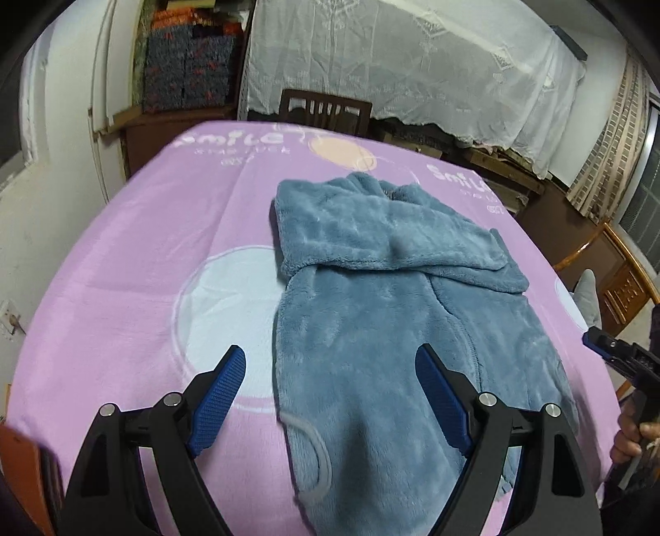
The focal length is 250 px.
What's the distance to pixel (x=179, y=298) from the camera position? Say it as you would aloud.
One hundred eighty-eight millimetres
What's the length of the vector from pixel (x=179, y=298) to pixel (x=512, y=147)? Say it as you would aloud.
One thousand six hundred nineteen millimetres
Work out how far pixel (x=434, y=127) is from the camera's viewpoint. Say it as you would aloud.
One thousand thirty-one millimetres
I'd like to know the distance between pixel (x=419, y=245) and pixel (x=335, y=424). Say it as you would aloud.
Two hundred one millimetres
Quick check: how far is pixel (x=434, y=127) from pixel (x=222, y=193)? Say it as you would aloud.
One thousand one hundred seventy-eight millimetres
Camera distance of pixel (x=512, y=147)? Say it as you would aloud.
One thousand eighteen millimetres
Pixel (x=519, y=426) or pixel (x=335, y=424): which one is nearer the camera?
Pixel (x=519, y=426)
Given 540 millimetres, is pixel (x=222, y=193) nearer the camera than that?
Yes
